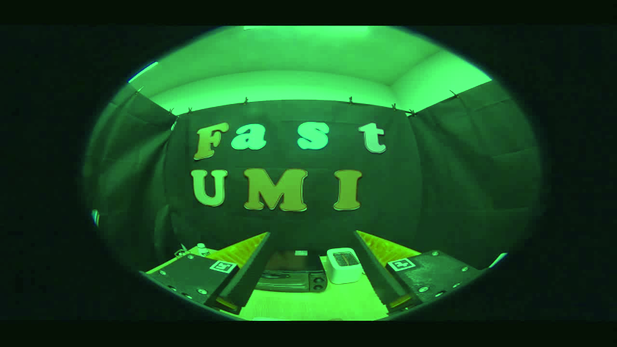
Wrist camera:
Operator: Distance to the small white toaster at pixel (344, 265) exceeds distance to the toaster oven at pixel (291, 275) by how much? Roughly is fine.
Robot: Roughly 8cm.
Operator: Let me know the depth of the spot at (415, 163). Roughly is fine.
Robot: Roughly 98cm.
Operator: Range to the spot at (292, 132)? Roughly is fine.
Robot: Roughly 95cm.
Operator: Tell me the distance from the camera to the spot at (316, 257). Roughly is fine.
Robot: Roughly 61cm.
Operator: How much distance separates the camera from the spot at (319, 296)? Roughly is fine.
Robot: Roughly 44cm.
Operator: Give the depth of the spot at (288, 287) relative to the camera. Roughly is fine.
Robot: Roughly 44cm.
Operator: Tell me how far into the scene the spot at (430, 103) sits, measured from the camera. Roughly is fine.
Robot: Roughly 109cm.
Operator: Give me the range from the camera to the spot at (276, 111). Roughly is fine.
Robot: Roughly 95cm.
